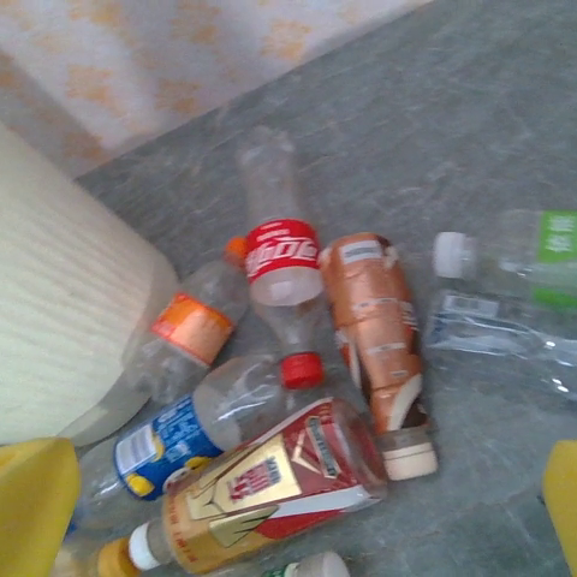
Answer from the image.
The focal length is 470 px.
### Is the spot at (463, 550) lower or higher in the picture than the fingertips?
In the picture, the spot at (463, 550) appears lower than the fingertips.

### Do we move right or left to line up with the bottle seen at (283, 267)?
Hmm, left.

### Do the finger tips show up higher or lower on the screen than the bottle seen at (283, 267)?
In the photo, the finger tips appear lower than the bottle seen at (283, 267).

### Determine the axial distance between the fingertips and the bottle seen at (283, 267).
The bottle seen at (283, 267) is 256mm ahead.

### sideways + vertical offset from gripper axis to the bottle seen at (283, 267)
It's 21mm left and 71mm down.

